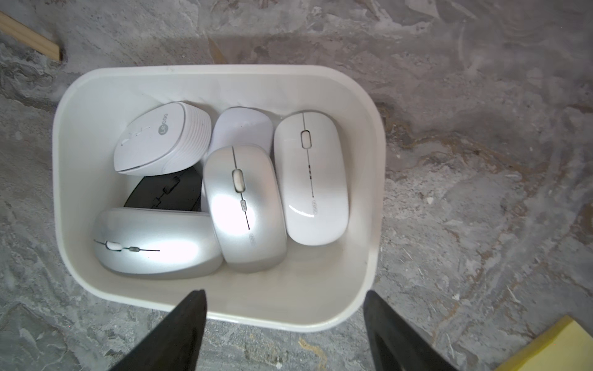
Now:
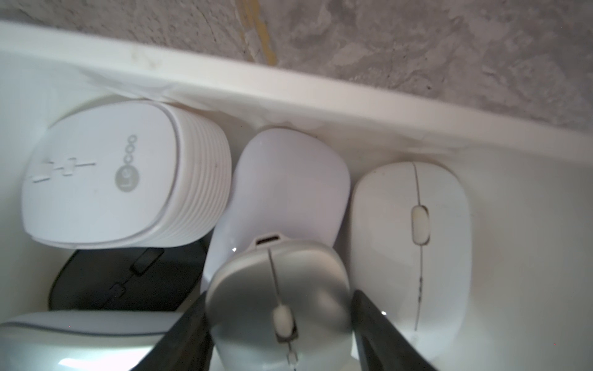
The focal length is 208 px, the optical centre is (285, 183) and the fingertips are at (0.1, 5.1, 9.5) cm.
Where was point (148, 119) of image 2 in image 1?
[172, 107]
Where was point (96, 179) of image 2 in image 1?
[150, 132]
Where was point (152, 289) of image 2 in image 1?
[175, 202]
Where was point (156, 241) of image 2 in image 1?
[175, 159]
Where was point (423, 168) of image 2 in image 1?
[307, 114]
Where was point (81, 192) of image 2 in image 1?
[145, 142]
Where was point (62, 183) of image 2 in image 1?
[135, 139]
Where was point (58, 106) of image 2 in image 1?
[133, 112]
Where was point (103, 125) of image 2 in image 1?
[154, 114]
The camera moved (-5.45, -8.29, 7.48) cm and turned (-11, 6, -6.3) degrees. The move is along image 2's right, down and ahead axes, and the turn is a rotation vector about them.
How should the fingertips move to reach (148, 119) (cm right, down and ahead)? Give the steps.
Same point in image 1: (172, 107)
Lens distortion: small, but non-square pixels can throw off triangulation
Depth ≈ 7.6 cm
Right of the camera = (x − centre x) × depth ÷ focal length = (148 − 285) × 7.6 ÷ 208 = -5.0 cm
Down from the camera = (y − centre y) × depth ÷ focal length = (119 − 183) × 7.6 ÷ 208 = -2.3 cm
From the fingertips = (right, down, depth) − fingertips = (-5.0, -2.3, 7.6) − (0.1, 5.1, 9.5) = (-5.1, -7.4, -1.9) cm
Would closing now pinch that exact spot? no
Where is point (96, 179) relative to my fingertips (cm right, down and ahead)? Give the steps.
Same point in image 1: (150, 132)
Lens distortion: small, but non-square pixels can throw off triangulation
Depth ≈ 7.7 cm
Right of the camera = (x − centre x) × depth ÷ focal length = (96 − 285) × 7.7 ÷ 208 = -7.0 cm
Down from the camera = (y − centre y) × depth ÷ focal length = (179 − 183) × 7.7 ÷ 208 = -0.1 cm
From the fingertips = (right, down, depth) − fingertips = (-7.0, -0.1, 7.7) − (0.1, 5.1, 9.5) = (-7.1, -5.2, -1.8) cm
Would closing now pinch that exact spot? no
